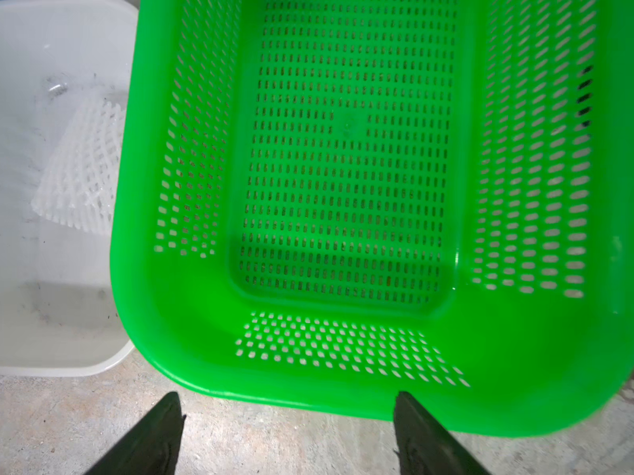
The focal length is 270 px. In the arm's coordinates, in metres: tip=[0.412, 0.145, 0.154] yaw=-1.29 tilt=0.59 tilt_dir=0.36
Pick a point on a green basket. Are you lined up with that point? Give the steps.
Green basket: at (384, 225)
Going straight down, the gripper lands at: (290, 364)
Gap right in the picture ~ 0.076 m
Gap up in the picture ~ 0.086 m
Picture right, in the arm's axes = (cos(yaw), sin(yaw)) = (cos(-1.29), sin(-1.29)) = (0.277, -0.961)
Picture up, in the arm's axes = (-sin(yaw), cos(yaw)) = (0.961, 0.277)
Move = gap right * picture right + gap up * picture up = 0.076 * (0.277, -0.961) + 0.086 * (0.961, 0.277) = (0.104, -0.049) m
New position = tip + move = (0.412, 0.145) + (0.104, -0.049) = (0.516, 0.096) m
Length of the move = sqrt(0.104**2 + (-0.049)**2) = 0.115 m
Lined up (within 0.02 m)? 0.115 >= 0.02, so no
